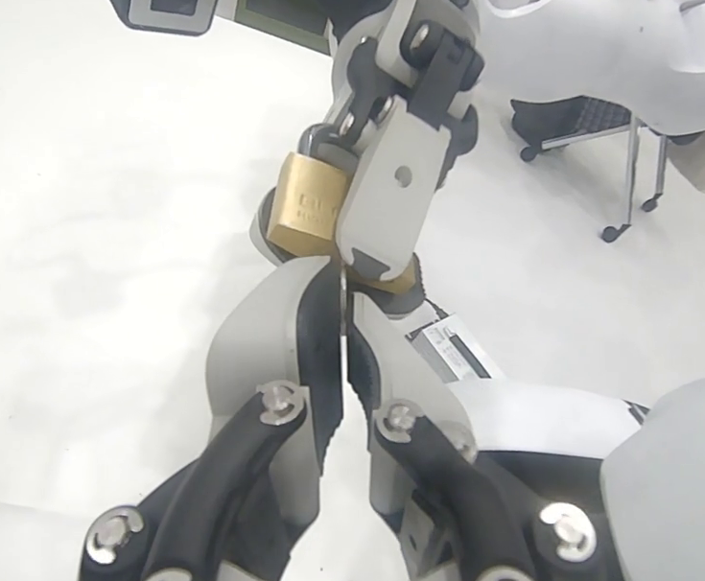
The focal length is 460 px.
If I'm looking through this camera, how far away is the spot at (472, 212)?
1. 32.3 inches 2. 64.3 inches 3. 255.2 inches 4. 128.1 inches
2. 64.3 inches

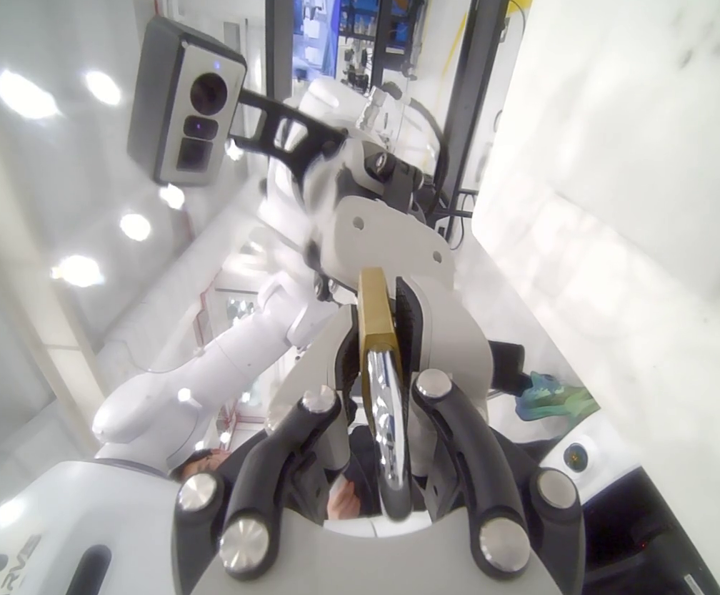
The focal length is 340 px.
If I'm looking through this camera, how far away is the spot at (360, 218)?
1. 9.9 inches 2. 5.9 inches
2. 5.9 inches

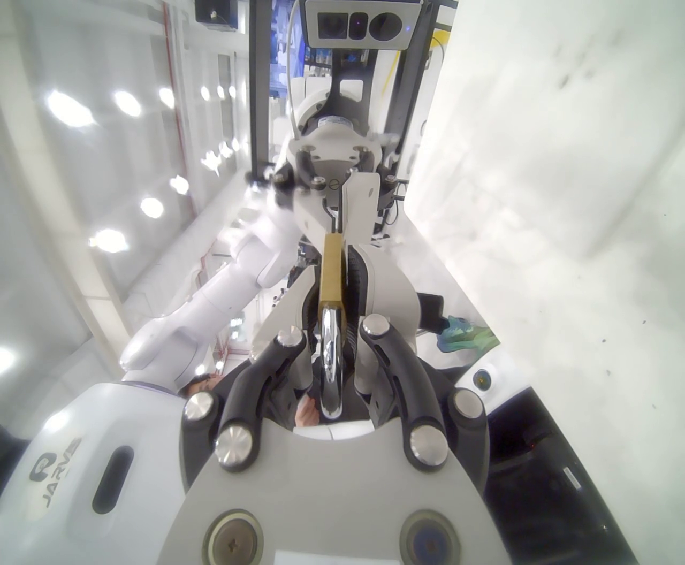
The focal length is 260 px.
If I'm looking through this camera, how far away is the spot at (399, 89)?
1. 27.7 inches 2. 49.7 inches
2. 49.7 inches

